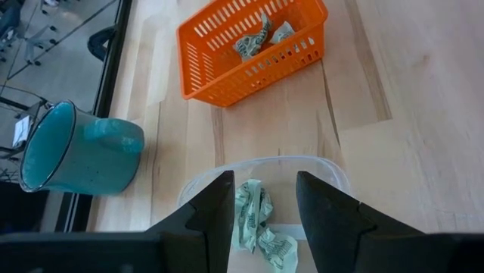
From the wrist camera's view, which side of the teal cup faces away from the gripper: right or left?
A) right
B) left
=> B)
Between saying the teal cup is on the photo's right and saying it is on the photo's left, which is the mistake, the second or the first?
A) the second
B) the first
=> B)
